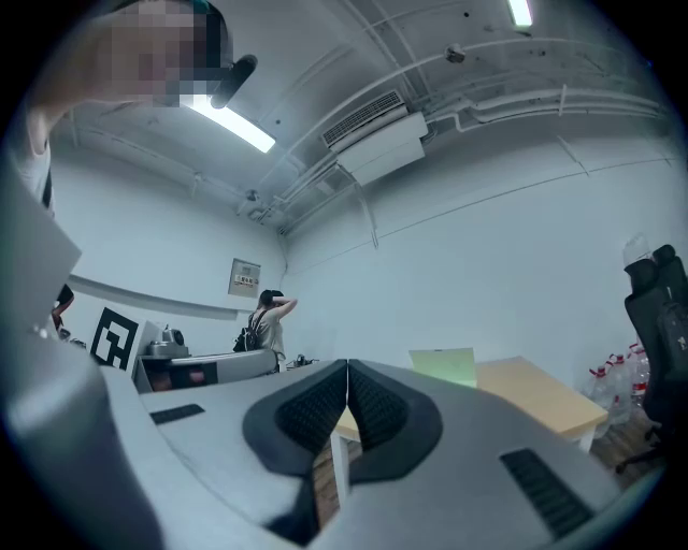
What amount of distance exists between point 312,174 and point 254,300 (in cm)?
207.4

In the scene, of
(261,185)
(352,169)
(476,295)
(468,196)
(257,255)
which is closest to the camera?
(476,295)

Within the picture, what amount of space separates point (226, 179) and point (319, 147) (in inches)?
58.37

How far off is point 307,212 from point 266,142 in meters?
1.389

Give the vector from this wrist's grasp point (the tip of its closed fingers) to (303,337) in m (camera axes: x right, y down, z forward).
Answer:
(-0.614, 0.852, 2.147)

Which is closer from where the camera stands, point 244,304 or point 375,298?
point 375,298

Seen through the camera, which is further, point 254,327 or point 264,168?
point 264,168

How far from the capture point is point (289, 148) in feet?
4.988

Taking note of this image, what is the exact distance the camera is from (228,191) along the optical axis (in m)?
2.075

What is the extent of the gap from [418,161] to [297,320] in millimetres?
2885

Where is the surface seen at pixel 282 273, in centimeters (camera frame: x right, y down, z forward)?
(-117.9, -5.3, 287.5)

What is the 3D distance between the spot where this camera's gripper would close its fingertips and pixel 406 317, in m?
1.537

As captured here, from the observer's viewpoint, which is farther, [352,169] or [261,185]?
[261,185]

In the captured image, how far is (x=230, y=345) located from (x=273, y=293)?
1.317 m

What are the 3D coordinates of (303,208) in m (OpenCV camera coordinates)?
(-0.780, -1.242, 2.808)

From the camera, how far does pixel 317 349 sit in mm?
2047

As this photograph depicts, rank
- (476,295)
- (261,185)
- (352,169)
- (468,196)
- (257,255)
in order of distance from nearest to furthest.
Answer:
1. (476,295)
2. (468,196)
3. (352,169)
4. (261,185)
5. (257,255)

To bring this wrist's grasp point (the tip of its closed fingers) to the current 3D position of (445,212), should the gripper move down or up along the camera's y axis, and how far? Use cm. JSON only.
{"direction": "up", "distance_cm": 71.5}

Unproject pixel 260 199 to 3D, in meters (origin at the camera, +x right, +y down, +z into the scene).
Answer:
(-1.401, -1.266, 2.338)

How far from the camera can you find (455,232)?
53.68 inches

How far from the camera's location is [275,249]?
2888 mm

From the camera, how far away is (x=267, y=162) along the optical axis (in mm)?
1846

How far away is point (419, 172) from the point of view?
175.2 cm

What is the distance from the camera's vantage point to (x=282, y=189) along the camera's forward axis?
92.97 inches

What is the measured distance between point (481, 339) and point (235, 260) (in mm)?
3164

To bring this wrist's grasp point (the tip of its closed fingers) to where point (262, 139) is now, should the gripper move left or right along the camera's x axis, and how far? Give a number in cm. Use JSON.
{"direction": "left", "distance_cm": 83.7}

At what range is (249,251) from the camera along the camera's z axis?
8.094 ft
